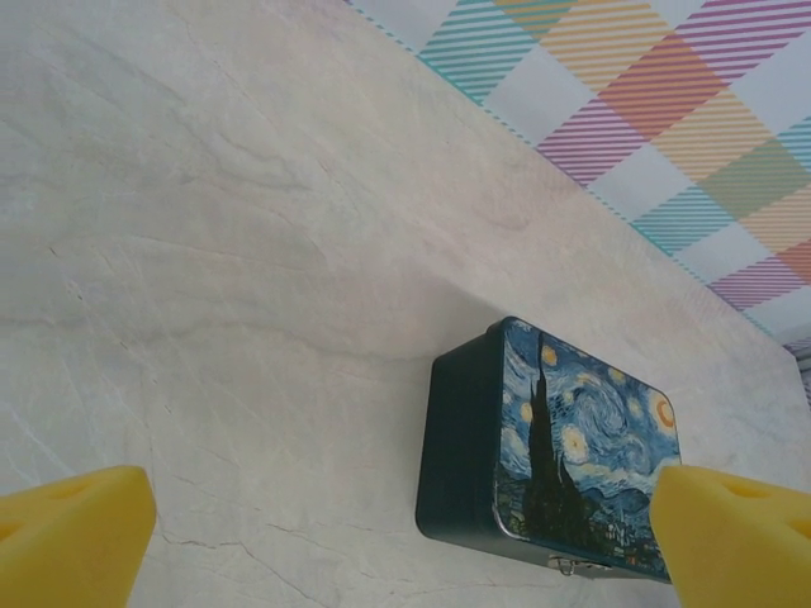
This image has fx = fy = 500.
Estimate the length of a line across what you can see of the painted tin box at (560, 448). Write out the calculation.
Real size ≈ 18.1 cm
Opposite edges: (424, 433), (678, 461)
Apparent size = √((678 - 424)² + (461 - 433)²) = 256 px
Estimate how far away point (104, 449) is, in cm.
22.9
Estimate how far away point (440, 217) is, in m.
0.429
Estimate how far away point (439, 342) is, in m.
0.371
